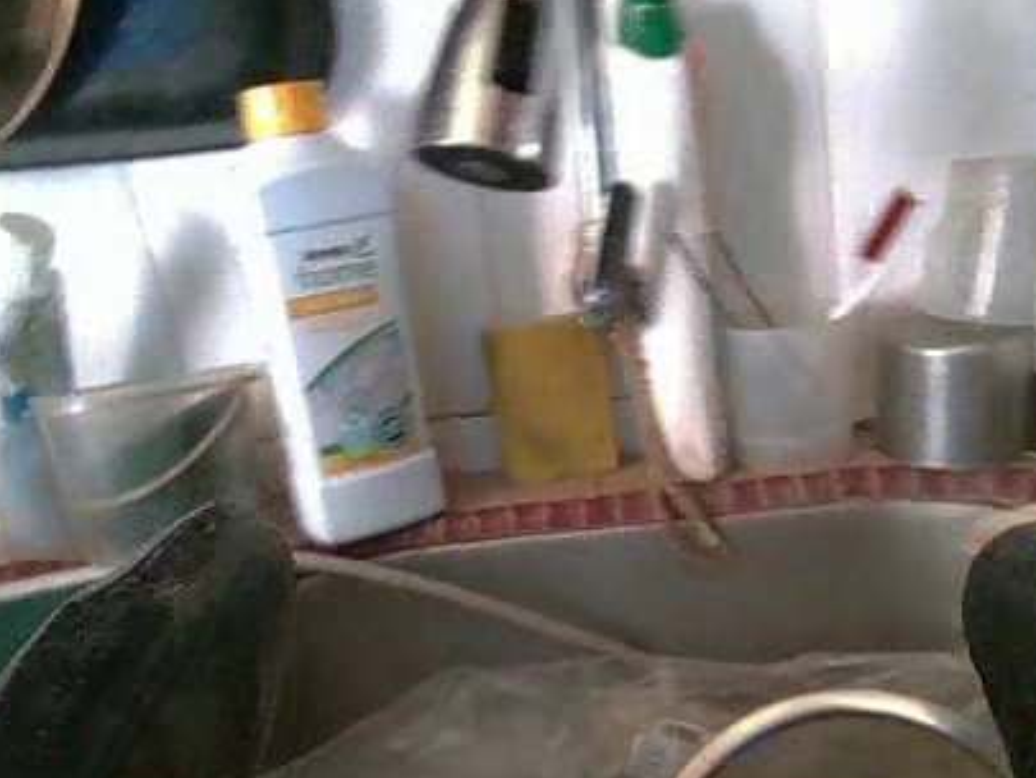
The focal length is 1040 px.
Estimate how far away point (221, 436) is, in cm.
53.1
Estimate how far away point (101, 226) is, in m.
0.59
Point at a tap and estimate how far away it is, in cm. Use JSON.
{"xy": [487, 121], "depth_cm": 34.1}
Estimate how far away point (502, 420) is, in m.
0.59
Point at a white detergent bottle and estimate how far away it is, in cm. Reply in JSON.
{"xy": [318, 244], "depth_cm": 49.7}
